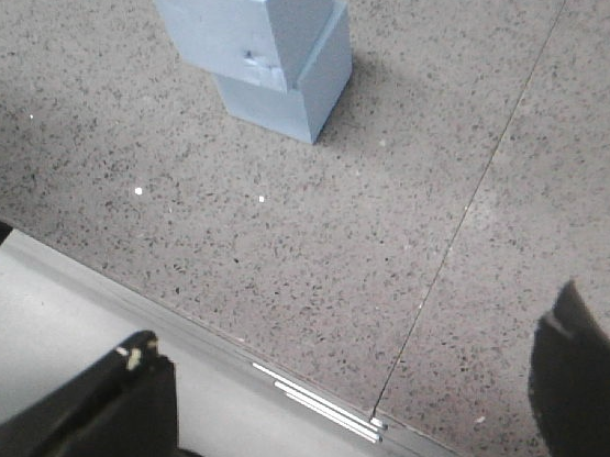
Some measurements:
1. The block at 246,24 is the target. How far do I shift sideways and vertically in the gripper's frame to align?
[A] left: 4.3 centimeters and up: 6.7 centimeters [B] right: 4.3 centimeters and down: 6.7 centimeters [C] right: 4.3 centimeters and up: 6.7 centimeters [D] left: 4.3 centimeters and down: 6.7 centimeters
A
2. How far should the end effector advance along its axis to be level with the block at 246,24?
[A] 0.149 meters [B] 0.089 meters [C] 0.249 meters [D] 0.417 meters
A
